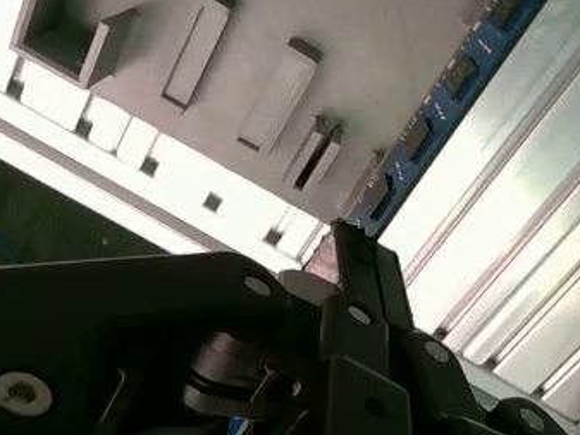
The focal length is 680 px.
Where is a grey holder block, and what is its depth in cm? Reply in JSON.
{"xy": [47, 38], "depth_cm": 31.8}
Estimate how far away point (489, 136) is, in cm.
35.3
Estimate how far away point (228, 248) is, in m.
0.398
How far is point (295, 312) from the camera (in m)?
0.123
